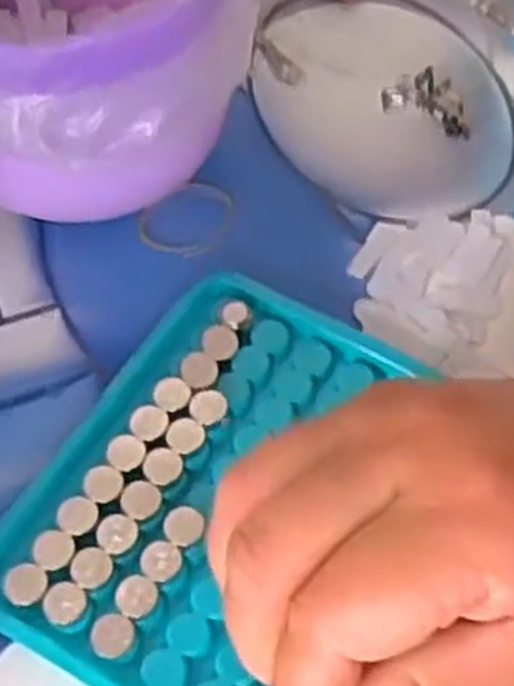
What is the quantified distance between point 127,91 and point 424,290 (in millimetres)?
115

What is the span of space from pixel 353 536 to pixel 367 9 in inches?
10.82

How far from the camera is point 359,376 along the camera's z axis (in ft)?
1.03

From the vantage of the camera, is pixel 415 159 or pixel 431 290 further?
pixel 415 159

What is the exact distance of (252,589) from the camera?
0.21 meters

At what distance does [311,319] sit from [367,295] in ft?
0.08

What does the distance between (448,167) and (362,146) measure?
3.2 cm

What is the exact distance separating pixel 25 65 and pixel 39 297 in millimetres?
87

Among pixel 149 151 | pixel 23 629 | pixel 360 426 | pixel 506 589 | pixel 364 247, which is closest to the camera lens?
pixel 506 589

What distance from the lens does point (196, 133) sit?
0.33 m

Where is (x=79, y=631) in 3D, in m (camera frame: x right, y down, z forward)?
(-0.047, 0.077, 0.275)

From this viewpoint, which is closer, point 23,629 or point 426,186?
point 23,629

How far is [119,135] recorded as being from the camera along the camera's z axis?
0.30 metres

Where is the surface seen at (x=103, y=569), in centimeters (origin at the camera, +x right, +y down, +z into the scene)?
(-4.2, 6.2, 28.1)

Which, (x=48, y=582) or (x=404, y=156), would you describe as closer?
(x=48, y=582)

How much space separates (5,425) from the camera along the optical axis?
0.31 metres

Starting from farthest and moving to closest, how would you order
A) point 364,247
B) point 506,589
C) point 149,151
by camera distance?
point 364,247, point 149,151, point 506,589

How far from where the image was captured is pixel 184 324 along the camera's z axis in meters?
0.33

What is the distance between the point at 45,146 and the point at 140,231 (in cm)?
6.4

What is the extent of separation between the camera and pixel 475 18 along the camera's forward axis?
0.40m

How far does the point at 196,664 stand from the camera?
0.27 m

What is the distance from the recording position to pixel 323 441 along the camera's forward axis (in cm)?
22.6

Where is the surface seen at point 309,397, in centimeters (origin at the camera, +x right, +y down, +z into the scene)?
(1.6, 1.7, 31.2)
